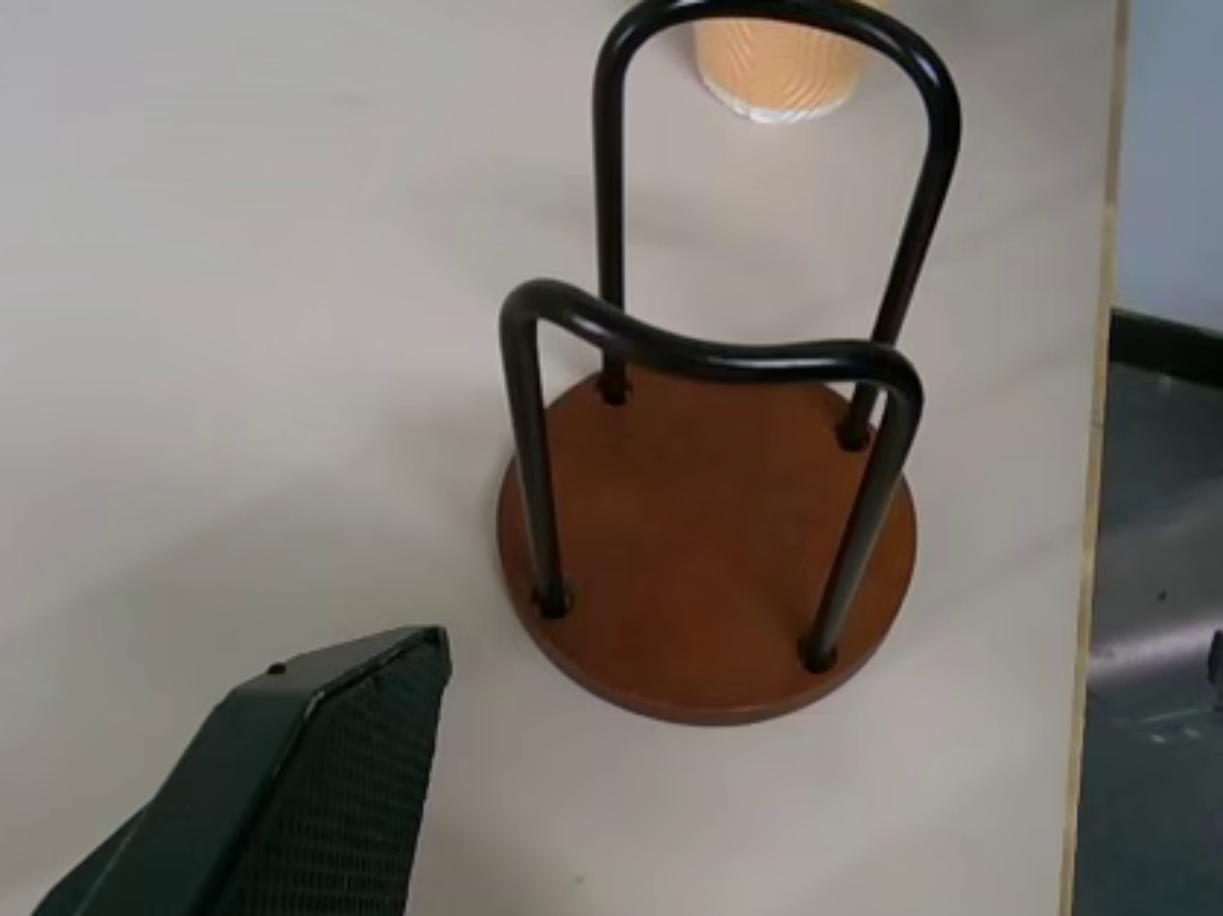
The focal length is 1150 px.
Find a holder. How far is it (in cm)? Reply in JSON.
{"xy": [693, 520], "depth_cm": 29.0}
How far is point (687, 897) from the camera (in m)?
0.26
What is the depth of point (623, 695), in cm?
26.9
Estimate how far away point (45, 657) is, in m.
0.27
